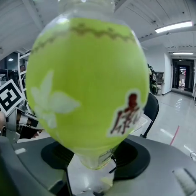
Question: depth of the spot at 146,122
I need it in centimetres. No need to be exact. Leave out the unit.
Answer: 37

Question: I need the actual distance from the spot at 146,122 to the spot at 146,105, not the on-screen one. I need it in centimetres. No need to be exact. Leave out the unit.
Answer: 16

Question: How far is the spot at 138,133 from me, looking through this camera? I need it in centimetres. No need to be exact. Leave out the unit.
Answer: 38

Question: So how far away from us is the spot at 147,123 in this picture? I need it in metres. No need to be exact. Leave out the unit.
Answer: 0.40

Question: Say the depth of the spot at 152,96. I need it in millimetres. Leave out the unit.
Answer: 442

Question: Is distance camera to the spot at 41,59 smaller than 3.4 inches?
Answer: Yes

